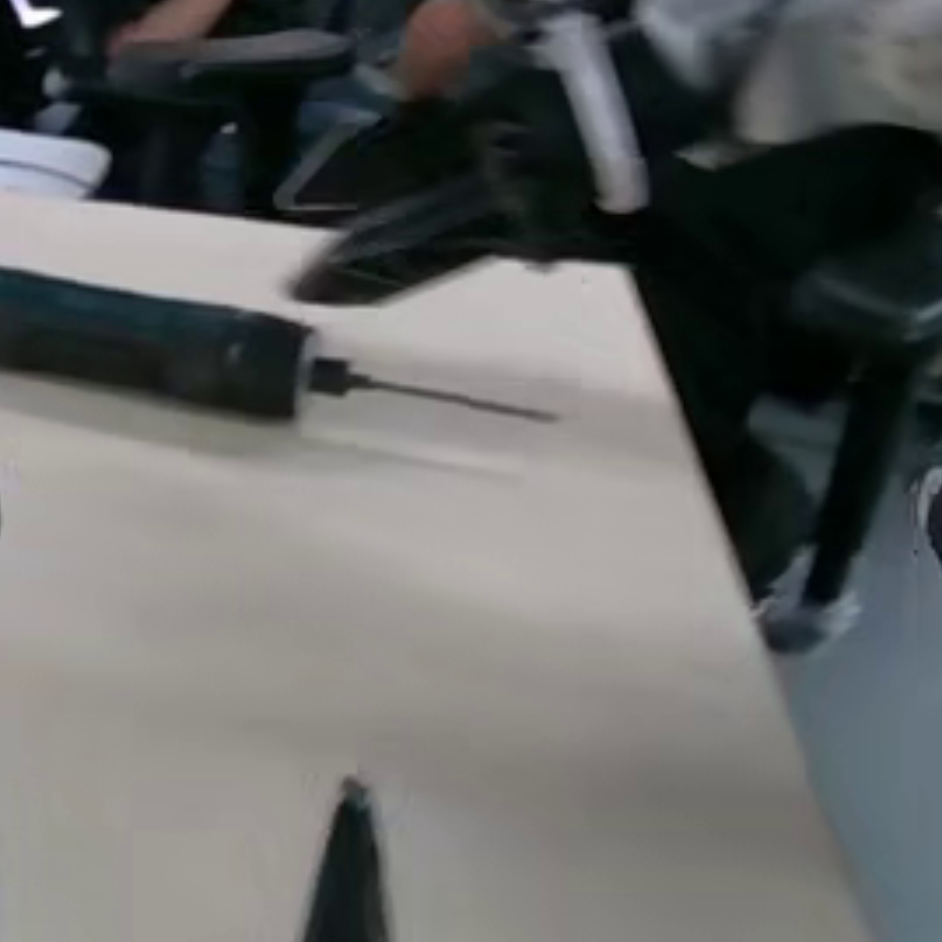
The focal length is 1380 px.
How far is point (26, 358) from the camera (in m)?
0.540
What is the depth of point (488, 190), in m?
0.432
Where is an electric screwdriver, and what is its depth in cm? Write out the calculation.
Location: (222, 358)
Opposite edges: (210, 407), (229, 310)
Apparent span = √((229 - 210)² + (407 - 310)²) = 99 px
Physical span ≈ 3.8 cm
Distance from the camera = focal length × physical span / apparent span = 1380 × 3.8 / 99 = 53.0 cm
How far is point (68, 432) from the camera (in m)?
0.507
